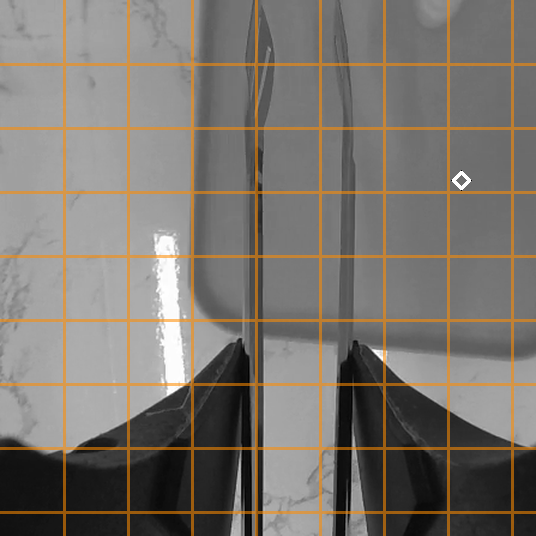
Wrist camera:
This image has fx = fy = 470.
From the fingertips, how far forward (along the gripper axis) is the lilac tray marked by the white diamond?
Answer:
In the pointing direction, the distance still to close between the jaws and the lilac tray marked by the white diamond is 13.5 cm.
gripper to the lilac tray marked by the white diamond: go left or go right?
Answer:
In this image, the lilac tray marked by the white diamond sits on the gripper's right.
